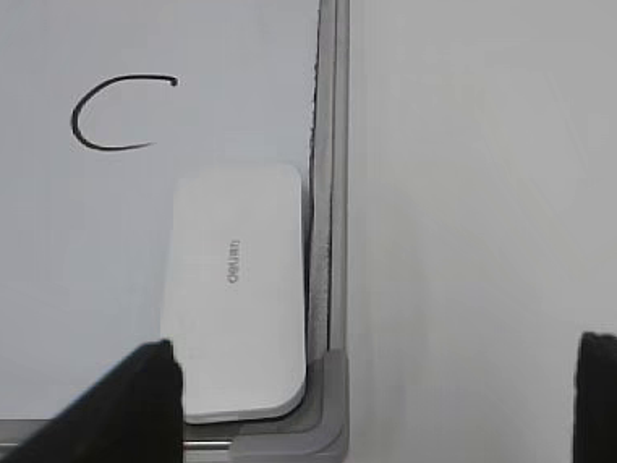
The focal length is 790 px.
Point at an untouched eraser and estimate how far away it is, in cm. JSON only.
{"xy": [235, 280], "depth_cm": 36.0}
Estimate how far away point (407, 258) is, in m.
0.40
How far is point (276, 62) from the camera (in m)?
0.47
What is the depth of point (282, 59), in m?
0.47
